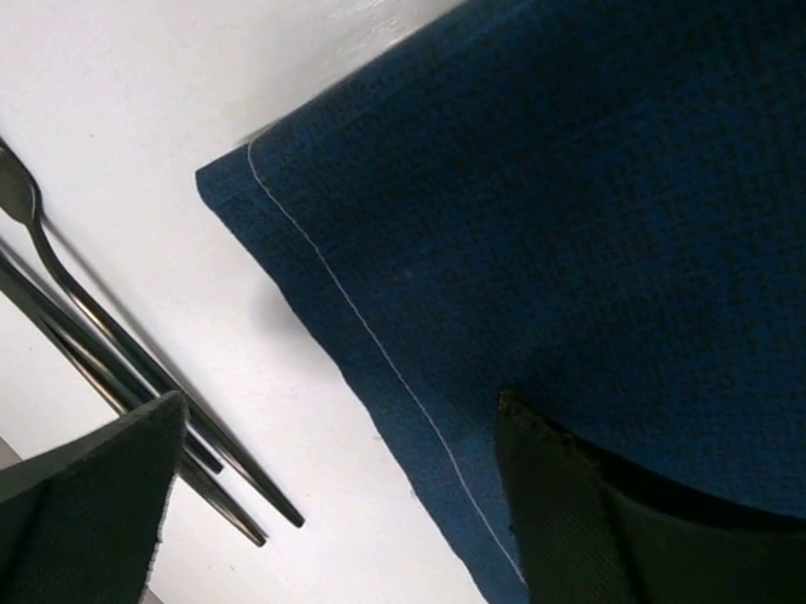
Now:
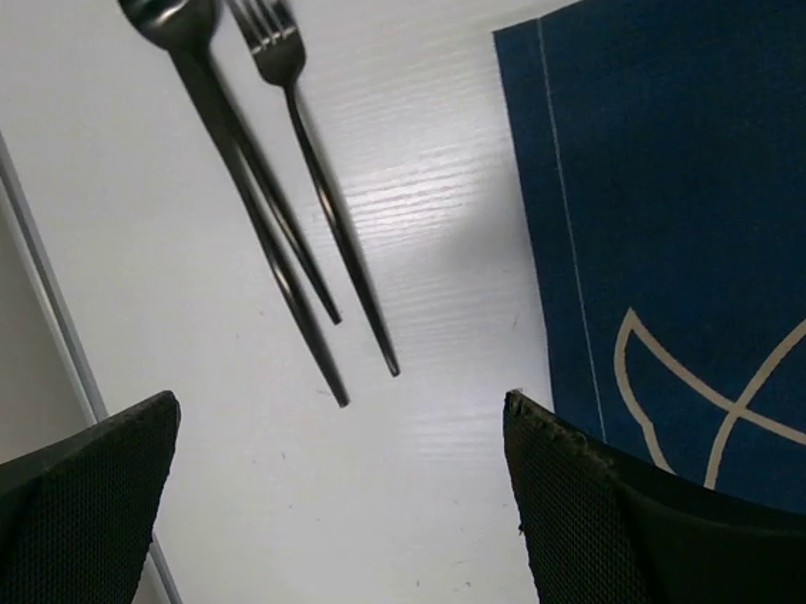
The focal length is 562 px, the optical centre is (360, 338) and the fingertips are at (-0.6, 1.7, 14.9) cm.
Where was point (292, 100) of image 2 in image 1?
[42, 236]
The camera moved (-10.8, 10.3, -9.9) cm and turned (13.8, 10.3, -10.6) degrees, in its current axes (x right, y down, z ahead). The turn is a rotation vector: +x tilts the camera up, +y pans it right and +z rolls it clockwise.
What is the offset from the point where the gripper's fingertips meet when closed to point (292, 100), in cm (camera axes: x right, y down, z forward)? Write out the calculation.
Same point in image 1: (42, 236)
Lens distortion: small
Corrected for the turn = (42, 236) rotated by (-13.8, -10.3, 10.6) degrees = (-80, 296)
Shift in x = -80 - 292 = -372 px
Pixels from centre = -80 - 360 = -440 px
Depth = (focal length * move right - pixels from centre * move ahead) / shift = (562 * (-10.8) - (-440) * (-9.9)) / (-372) = (-6069.6 - 4356) / (-372) = -10425.6 / (-372) = 28.0 cm
Right of the camera = (x - centre x) * depth / focal length = (292 - 360) * 28.0 / 562 = -3.4 cm
Down from the camera = (y - centre y) * depth / focal length = (100 - 338) * 28.0 / 562 = -11.9 cm
Offset = (right, down, depth) - fingertips = (-3.4, -11.9, 28.0) - (-0.6, 1.7, 14.9) = (-2.8, -13.6, 13.1) cm
Between the fingers? no
